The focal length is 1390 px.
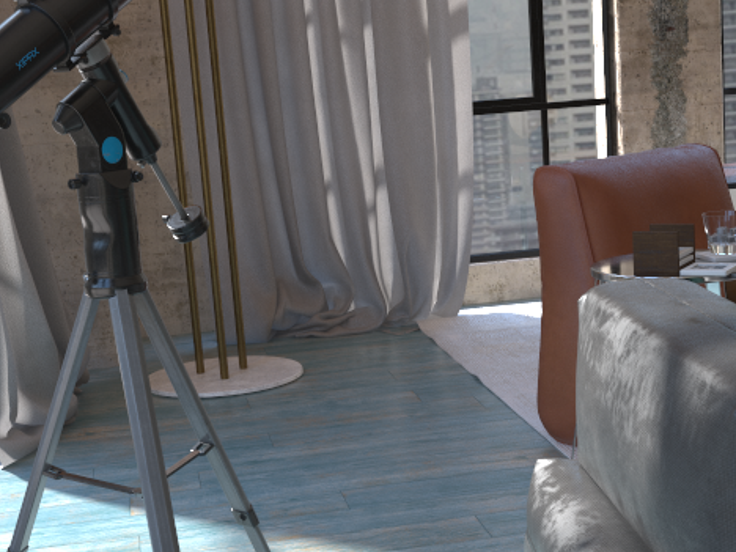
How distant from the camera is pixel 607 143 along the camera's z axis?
6069 millimetres

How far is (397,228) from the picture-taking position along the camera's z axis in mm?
5508

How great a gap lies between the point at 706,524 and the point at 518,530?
1.53 m

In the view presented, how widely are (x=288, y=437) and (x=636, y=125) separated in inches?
103

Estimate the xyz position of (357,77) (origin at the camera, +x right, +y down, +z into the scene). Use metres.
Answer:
(-0.04, -0.78, 5.52)

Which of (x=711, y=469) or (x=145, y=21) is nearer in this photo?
(x=711, y=469)

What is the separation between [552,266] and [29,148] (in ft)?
7.34

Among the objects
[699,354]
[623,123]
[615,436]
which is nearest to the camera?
[699,354]

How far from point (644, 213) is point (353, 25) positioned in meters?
2.10

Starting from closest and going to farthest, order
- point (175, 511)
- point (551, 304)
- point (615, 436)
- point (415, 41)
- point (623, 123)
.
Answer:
1. point (615, 436)
2. point (175, 511)
3. point (551, 304)
4. point (415, 41)
5. point (623, 123)

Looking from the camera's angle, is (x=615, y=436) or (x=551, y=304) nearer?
(x=615, y=436)

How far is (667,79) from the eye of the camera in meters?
5.98

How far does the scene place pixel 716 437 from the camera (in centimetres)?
163

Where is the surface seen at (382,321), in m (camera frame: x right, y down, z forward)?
(0.06, 0.18, 5.54)

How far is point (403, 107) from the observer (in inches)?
217

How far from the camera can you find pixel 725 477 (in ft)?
5.28

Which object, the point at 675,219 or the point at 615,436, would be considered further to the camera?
the point at 675,219

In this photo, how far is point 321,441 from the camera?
401cm

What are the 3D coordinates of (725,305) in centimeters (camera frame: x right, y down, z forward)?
(53, 4, 207)

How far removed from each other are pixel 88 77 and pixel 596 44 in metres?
4.11

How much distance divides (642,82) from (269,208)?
5.54 feet

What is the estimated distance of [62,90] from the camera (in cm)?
508

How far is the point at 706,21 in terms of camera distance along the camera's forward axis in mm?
5977
